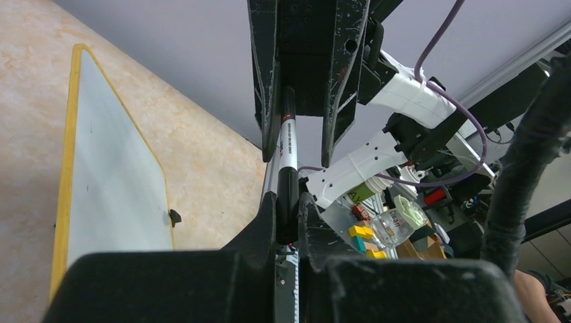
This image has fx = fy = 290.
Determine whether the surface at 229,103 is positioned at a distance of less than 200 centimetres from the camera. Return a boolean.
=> true
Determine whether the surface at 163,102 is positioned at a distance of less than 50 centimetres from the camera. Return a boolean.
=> false
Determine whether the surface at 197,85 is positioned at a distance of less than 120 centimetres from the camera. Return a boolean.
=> true
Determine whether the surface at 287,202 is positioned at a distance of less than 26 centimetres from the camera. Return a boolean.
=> true
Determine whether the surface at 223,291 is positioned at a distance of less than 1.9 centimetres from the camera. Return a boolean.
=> false
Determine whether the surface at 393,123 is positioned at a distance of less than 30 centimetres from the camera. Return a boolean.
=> false
